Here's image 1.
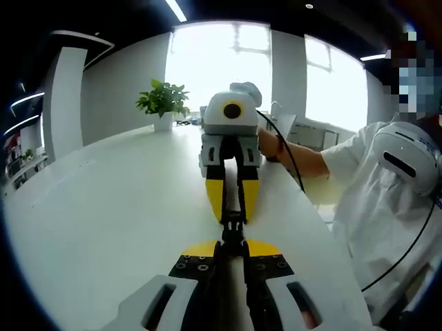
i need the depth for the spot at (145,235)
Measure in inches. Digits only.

5.0

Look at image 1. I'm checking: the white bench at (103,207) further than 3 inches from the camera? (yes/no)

Yes.

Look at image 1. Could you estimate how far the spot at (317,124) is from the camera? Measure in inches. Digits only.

80.6

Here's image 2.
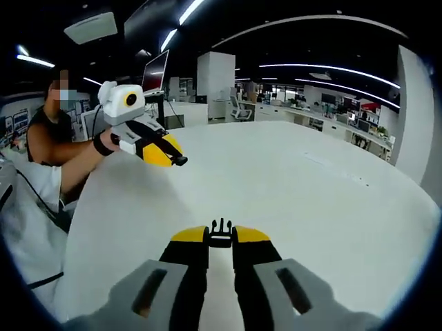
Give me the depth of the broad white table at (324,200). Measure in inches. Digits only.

7.9

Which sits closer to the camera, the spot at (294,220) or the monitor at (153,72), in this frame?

spot at (294,220)

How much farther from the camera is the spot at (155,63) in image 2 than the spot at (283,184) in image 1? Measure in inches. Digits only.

15.8

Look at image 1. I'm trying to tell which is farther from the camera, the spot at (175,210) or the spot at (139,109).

spot at (139,109)

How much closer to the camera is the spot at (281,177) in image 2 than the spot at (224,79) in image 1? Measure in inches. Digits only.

63.1

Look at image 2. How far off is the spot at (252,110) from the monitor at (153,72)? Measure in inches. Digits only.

106.7

